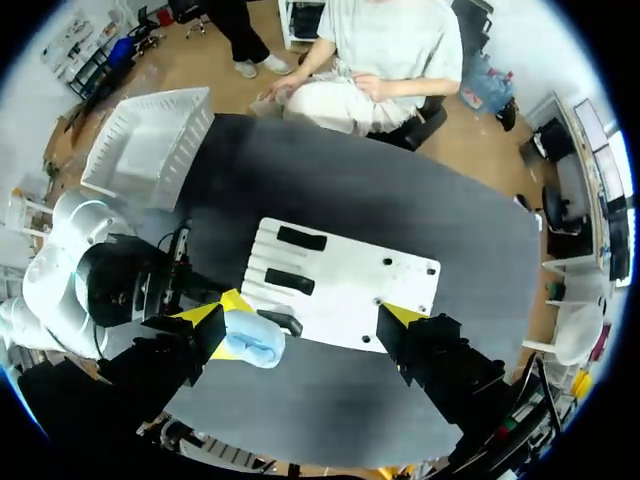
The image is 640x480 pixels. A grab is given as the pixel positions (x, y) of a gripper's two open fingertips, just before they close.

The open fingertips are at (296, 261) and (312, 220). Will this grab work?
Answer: Yes

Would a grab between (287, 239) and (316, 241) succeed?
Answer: No

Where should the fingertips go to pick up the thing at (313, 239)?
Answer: [[298, 254], [306, 226]]

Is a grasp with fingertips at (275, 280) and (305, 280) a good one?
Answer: No

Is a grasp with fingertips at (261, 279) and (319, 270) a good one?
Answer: Yes

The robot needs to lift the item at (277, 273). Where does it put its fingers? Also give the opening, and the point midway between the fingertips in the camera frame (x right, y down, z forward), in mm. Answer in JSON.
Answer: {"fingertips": [[286, 294], [294, 266]], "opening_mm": 42, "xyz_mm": [-25, 66, 292]}

